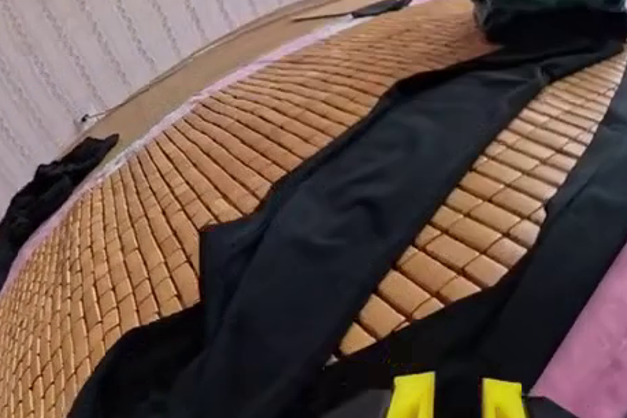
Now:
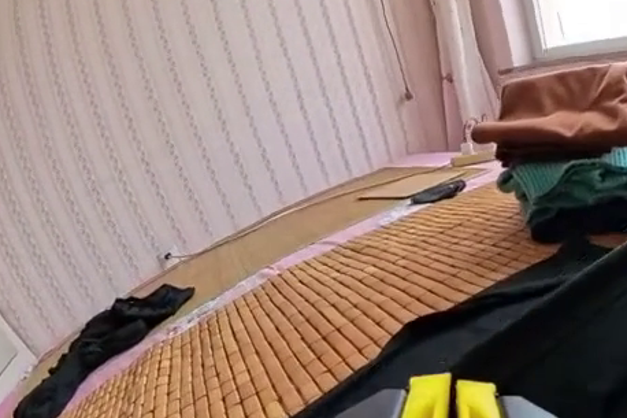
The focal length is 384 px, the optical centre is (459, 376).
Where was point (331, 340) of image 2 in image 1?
[275, 137]
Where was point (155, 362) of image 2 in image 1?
[86, 206]
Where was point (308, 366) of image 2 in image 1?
[252, 163]
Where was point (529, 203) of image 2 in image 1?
[485, 4]
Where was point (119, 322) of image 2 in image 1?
[44, 186]
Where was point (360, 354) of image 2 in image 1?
[308, 143]
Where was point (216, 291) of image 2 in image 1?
[143, 130]
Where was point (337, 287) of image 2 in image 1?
[276, 93]
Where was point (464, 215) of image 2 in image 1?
[412, 23]
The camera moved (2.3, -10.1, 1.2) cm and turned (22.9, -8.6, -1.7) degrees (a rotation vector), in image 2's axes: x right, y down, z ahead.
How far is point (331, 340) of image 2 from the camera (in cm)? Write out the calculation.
Same point in image 1: (275, 137)
Lens distortion: too large to triangulate
Depth ~ 68.9 cm
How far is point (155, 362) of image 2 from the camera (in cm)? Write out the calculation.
Same point in image 1: (86, 206)
Lens distortion: too large to triangulate
Depth ~ 82.6 cm
